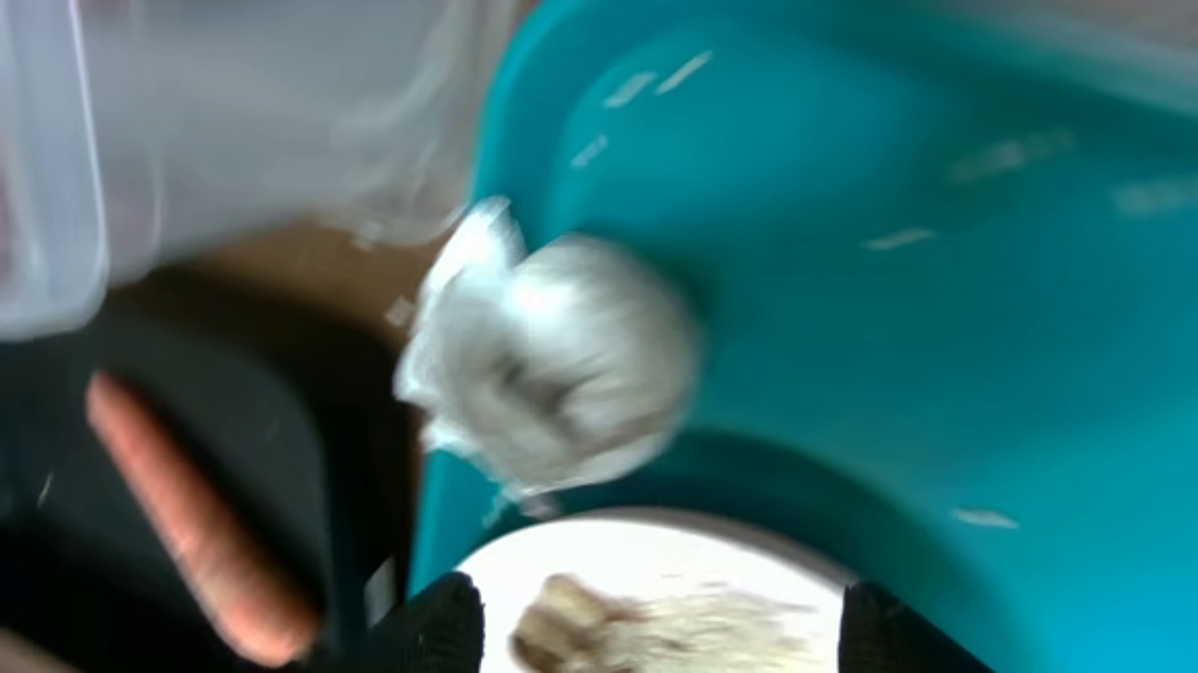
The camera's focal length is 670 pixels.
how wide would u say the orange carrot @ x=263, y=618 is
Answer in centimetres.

Probably around 2.6 centimetres.

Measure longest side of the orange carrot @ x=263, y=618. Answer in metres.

Best guess, 0.127 metres.

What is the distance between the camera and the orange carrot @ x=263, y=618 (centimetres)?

The orange carrot @ x=263, y=618 sits about 24.3 centimetres away.

